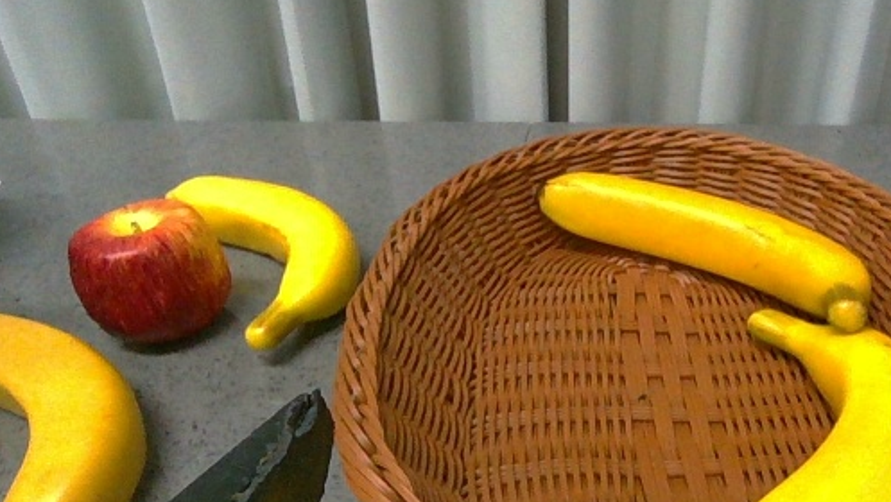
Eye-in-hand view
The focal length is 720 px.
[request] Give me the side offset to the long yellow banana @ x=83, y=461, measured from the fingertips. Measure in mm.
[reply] left: 178 mm
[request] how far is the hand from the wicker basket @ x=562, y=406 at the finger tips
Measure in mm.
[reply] ~219 mm
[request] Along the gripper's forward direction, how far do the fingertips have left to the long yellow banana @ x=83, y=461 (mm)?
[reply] ~111 mm
